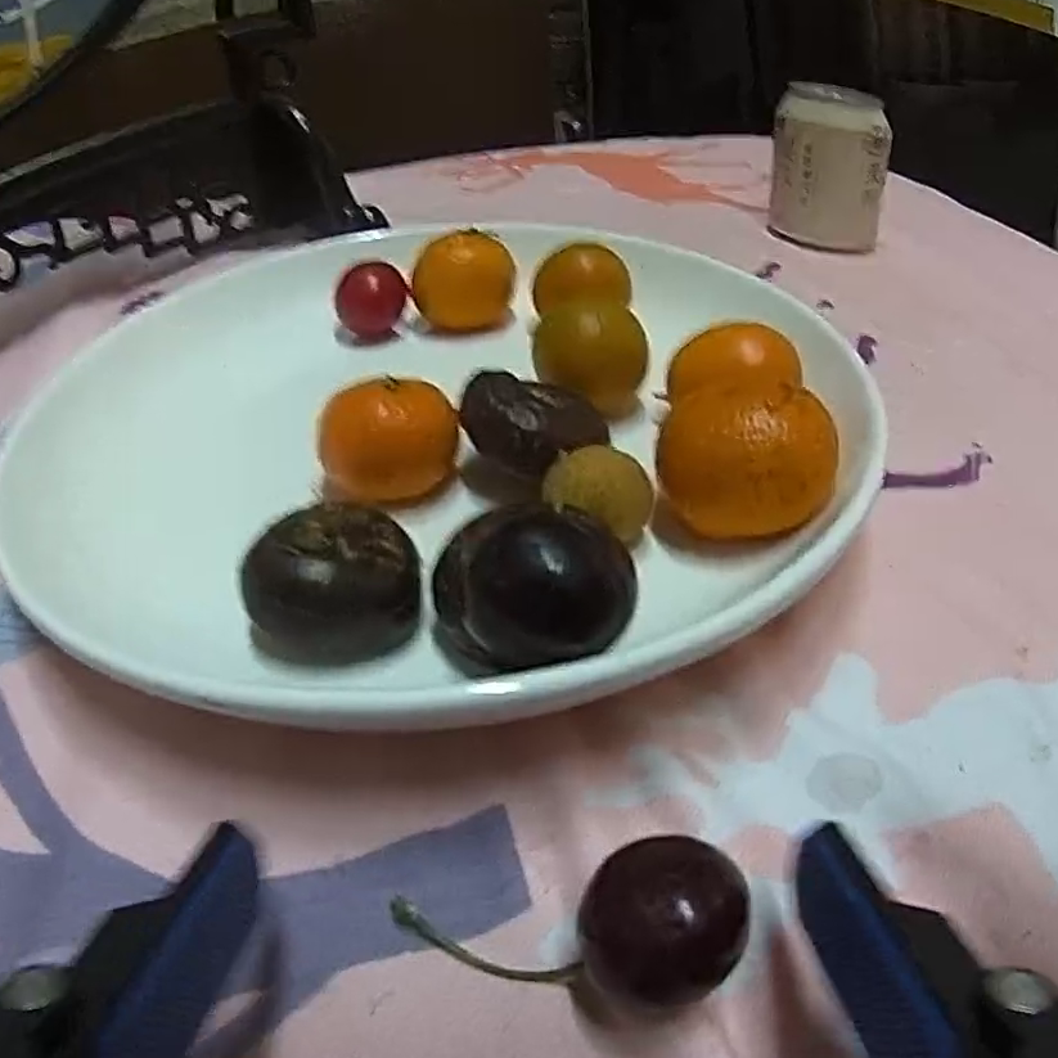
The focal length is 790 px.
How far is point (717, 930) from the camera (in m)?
0.11
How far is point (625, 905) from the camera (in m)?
0.11
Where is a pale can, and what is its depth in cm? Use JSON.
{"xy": [834, 140], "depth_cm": 33.4}
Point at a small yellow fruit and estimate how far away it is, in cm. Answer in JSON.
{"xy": [599, 482], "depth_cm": 18.0}
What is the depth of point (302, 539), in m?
0.16
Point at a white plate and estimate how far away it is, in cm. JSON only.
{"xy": [135, 482], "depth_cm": 22.0}
